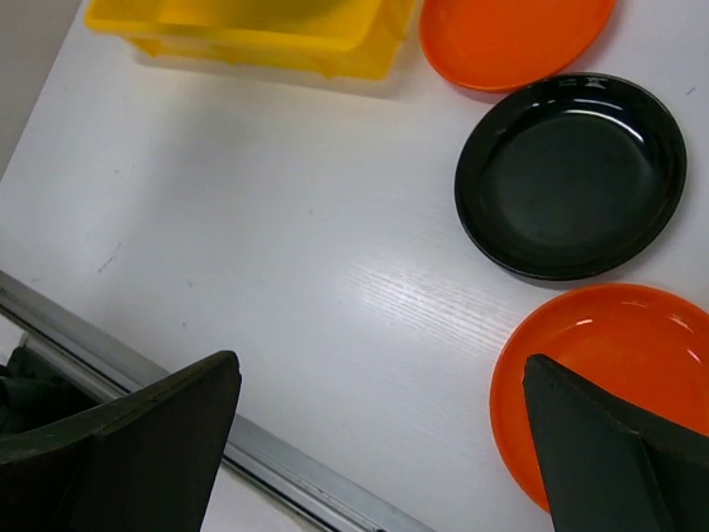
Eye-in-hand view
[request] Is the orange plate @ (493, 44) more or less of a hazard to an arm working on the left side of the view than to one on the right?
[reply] less
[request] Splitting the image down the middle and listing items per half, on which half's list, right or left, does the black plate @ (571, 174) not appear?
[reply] left
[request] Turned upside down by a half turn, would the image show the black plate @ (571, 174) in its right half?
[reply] no
